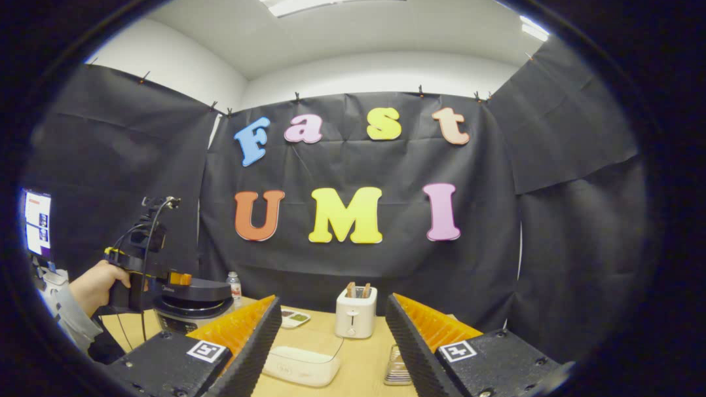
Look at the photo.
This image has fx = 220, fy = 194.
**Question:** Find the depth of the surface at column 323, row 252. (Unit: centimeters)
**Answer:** approx. 97.5 centimeters

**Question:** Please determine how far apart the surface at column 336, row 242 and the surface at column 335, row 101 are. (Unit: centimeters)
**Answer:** approx. 101.4 centimeters

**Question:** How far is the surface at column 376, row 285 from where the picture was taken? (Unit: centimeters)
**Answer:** approx. 89.9 centimeters

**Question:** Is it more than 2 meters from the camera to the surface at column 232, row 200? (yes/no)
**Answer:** no

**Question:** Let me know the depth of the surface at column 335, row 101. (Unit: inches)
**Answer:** approx. 49.7 inches

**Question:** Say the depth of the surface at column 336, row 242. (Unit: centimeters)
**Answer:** approx. 99.0 centimeters

